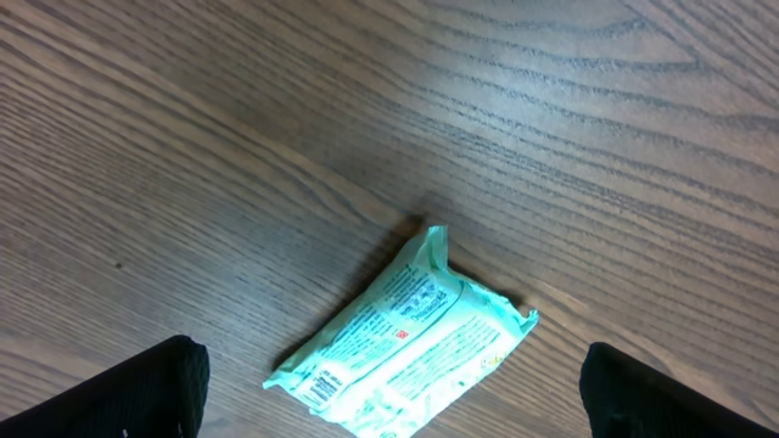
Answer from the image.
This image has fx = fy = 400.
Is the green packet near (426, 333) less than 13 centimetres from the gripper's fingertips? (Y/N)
Y.
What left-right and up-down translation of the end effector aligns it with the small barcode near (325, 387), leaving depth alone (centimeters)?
3.2 centimetres to the left, 9.2 centimetres down.
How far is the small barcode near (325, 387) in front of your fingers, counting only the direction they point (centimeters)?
7.1 centimetres.
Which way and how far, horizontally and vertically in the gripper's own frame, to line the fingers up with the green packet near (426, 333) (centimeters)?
1.7 centimetres to the right, 5.4 centimetres down.
